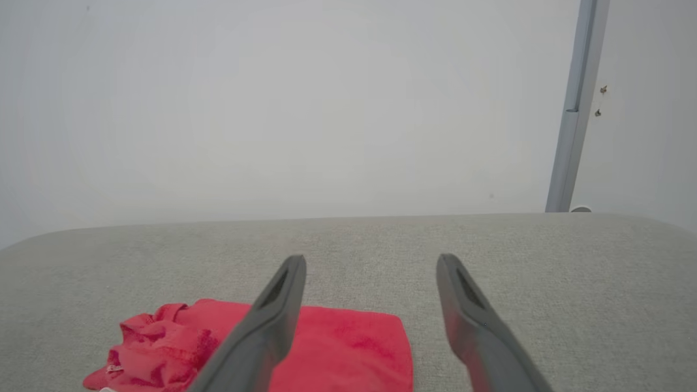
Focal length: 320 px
Could you check which is nearer to the camera, pixel x=507, y=89 or pixel x=522, y=257? pixel x=522, y=257
Can you tell how far pixel x=613, y=102 is from the camera? (in cm) 52.1
At what distance from the camera does pixel x=563, y=79 appear? (in cm) 50.2
What depth does the camera see pixel x=603, y=188 at? (in cm) 59.3
How far away from the viewer does pixel x=432, y=137 sit? (in cm) 57.2
distance camera pixel x=501, y=89
(in cm) 52.2
Based on this photo, what's the distance between pixel x=507, y=89 and pixel x=522, y=257? (in cm) 32.3
